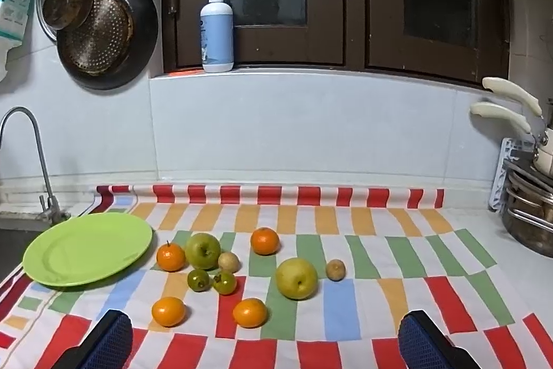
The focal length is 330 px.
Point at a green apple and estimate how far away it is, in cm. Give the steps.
Pixel: (297, 280)
Opposite edges: (287, 259), (306, 297)
Apparent size = sqrt((306 - 287)^2 + (297 - 259)^2) = 42 px
True size: about 4.9 cm
Depth = focal length * true size / apparent size = 330 * 4.9 / 42 = 38.5 cm
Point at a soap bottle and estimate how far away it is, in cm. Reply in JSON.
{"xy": [215, 18], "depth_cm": 49.3}
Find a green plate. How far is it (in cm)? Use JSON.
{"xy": [86, 249], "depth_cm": 46.0}
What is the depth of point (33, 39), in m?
0.50
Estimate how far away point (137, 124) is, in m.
0.59
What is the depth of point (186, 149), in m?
0.60
